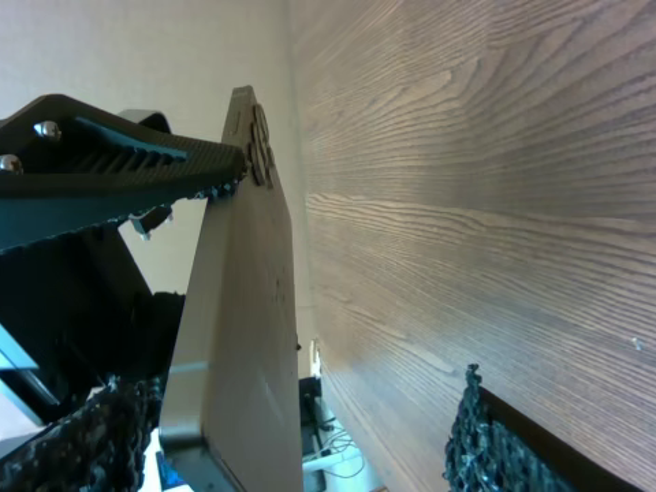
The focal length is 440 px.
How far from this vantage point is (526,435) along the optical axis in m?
0.071

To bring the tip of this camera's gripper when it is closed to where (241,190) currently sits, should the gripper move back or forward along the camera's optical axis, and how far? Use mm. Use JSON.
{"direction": "forward", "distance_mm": 35}

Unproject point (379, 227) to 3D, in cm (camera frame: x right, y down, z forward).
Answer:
(6.3, -2.3, 56.1)

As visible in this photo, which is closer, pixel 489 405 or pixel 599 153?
pixel 489 405

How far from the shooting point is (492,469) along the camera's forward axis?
82 millimetres

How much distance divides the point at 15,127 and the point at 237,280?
0.279 feet

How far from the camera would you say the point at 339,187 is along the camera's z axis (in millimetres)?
665

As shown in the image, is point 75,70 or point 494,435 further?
point 75,70

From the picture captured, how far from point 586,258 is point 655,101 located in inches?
3.90

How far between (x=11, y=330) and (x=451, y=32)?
38.7cm

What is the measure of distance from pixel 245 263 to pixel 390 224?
426mm

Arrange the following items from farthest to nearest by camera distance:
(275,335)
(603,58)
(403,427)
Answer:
(403,427)
(603,58)
(275,335)

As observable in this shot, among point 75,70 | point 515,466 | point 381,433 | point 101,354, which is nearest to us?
point 515,466

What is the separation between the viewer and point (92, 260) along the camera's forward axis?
0.168 metres

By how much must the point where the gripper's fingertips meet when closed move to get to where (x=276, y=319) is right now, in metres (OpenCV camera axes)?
(-0.012, -0.010, 0.053)

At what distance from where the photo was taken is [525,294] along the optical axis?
1.134 feet

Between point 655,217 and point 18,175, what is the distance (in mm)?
294

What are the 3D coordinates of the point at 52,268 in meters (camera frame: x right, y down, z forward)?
(-0.097, 0.008, 0.151)

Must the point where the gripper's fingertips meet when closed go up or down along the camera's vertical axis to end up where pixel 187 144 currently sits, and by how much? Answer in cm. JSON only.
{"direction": "up", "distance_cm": 6.5}

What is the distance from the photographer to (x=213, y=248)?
10.6cm

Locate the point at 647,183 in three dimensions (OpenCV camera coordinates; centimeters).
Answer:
(17.5, -3.4, 25.1)

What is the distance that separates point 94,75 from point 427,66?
578 mm

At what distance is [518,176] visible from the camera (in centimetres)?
33.6

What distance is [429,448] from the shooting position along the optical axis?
1.696 feet

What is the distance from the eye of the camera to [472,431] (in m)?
0.090

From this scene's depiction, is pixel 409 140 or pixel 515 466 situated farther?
pixel 409 140

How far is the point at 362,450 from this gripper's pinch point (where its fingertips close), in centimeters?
69.7
